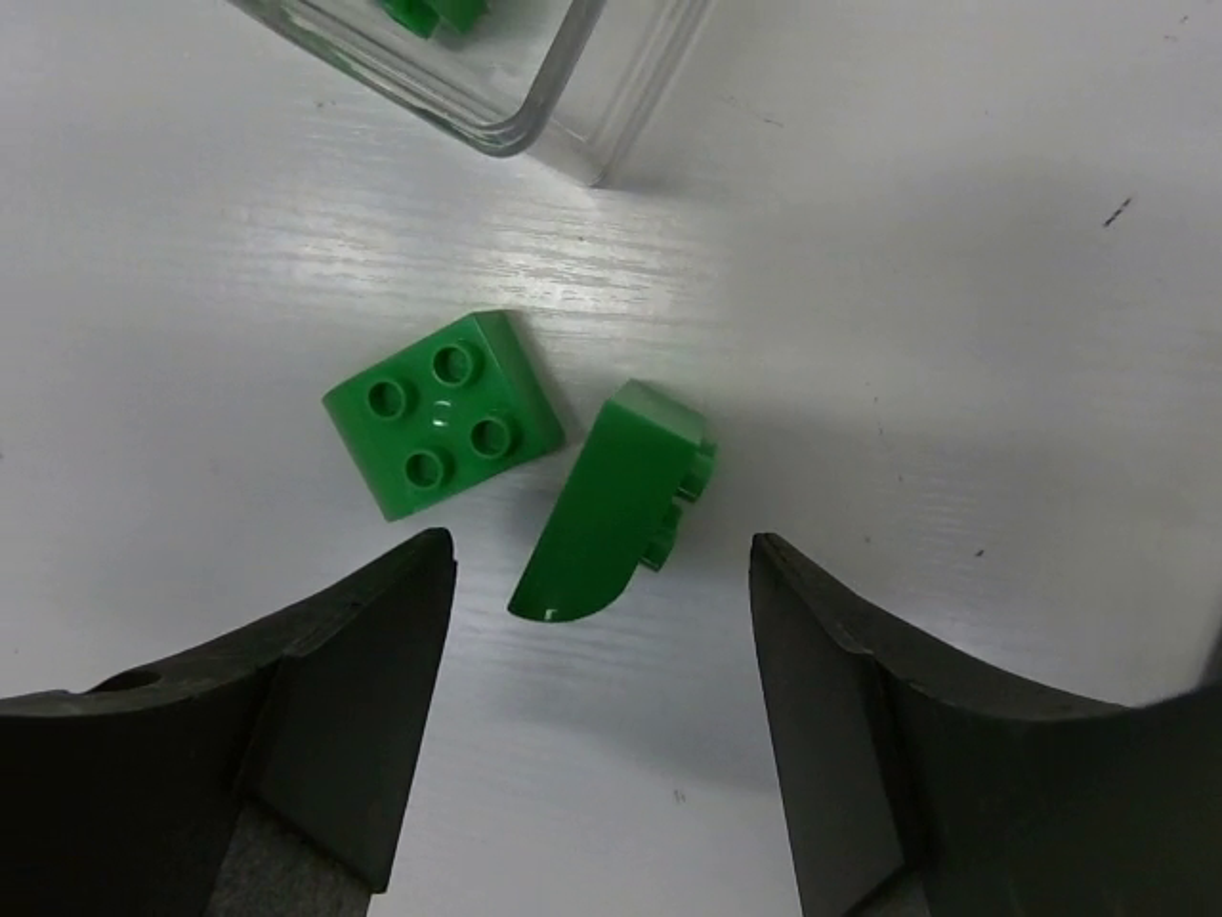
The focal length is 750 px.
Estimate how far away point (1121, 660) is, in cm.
16.2
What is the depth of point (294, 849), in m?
0.082
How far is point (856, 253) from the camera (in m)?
0.153
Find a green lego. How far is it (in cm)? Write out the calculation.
Location: (451, 411)
Edge pixels: (353, 459), (532, 373)
Apparent span = sqrt((532 - 353)^2 + (459 - 373)^2) = 199 px
Physical span ≈ 4.3 cm
Depth = focal length * physical span / apparent span = 750 * 4.3 / 199 = 16.2 cm
